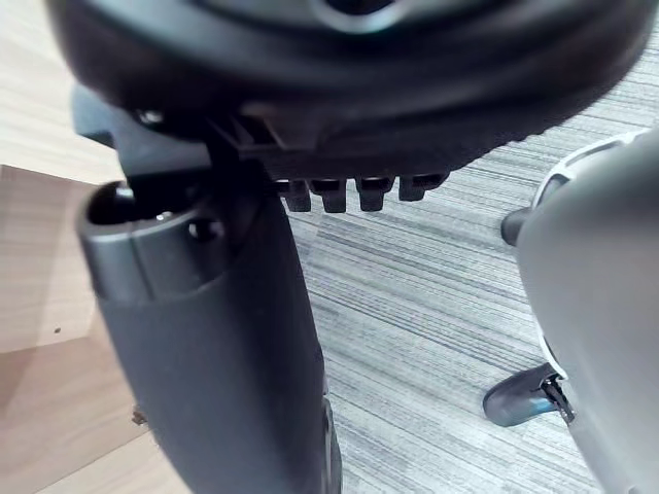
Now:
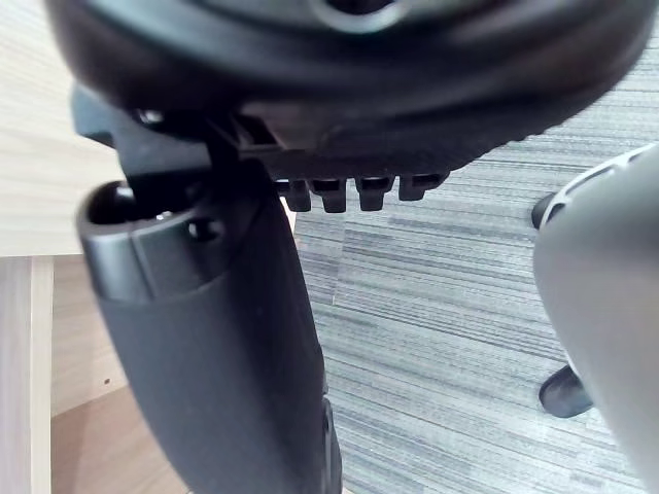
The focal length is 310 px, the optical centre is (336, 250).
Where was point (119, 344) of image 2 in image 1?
on the gripper
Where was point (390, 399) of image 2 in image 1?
[340, 388]
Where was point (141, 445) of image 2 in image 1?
[79, 397]
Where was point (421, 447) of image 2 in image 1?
[363, 439]
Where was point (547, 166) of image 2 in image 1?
[522, 180]
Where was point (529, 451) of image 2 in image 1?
[466, 456]
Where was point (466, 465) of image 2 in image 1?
[404, 463]
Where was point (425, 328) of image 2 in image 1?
[384, 322]
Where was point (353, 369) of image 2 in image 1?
hidden
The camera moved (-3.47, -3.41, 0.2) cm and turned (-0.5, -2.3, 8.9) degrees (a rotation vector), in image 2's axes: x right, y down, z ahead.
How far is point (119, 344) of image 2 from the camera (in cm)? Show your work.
In image 1: it moves with the camera, so can't triangulate
Depth by eye ≈ 5.7 cm
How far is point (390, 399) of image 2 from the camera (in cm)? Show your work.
In image 1: (340, 388)
Lens distortion: small
Without the rotation = (340, 388) rotated by (0.5, 2.3, -8.9) degrees = (373, 382)
Shift in x = 373 − 390 = -17 px
Pixels from centre = 373 − 336 = 37 px
Depth = (focal length × move right − pixels from centre × move ahead) ÷ shift = (310 × (-3.47) − 37 × 0.2) ÷ (-17) = (-1075.7 − 7.4) ÷ (-17) = -1083.1 ÷ (-17) = 63.7 cm
